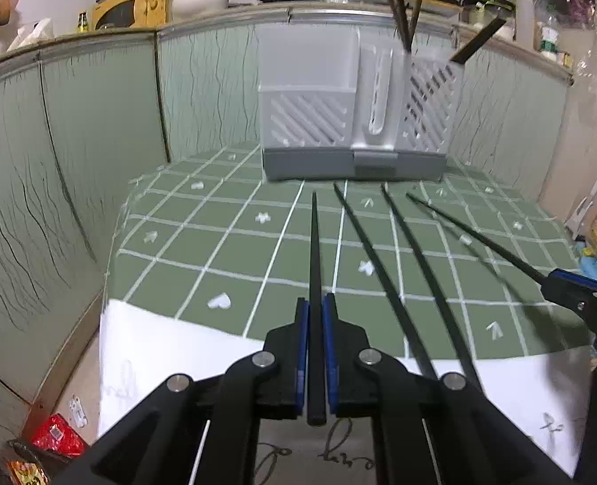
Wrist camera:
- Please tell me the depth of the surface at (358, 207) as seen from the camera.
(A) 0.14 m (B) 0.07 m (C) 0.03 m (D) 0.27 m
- (D)
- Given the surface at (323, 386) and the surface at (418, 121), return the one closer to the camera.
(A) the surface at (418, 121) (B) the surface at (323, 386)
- (B)
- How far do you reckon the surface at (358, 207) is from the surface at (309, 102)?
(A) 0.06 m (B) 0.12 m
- (B)
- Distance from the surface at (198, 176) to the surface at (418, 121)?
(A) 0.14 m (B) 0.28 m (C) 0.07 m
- (B)
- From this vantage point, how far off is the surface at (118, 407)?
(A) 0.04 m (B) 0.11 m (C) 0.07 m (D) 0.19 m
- (B)
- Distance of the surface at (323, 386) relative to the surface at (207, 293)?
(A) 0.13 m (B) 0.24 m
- (A)
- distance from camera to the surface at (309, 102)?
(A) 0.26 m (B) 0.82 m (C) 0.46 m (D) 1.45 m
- (A)
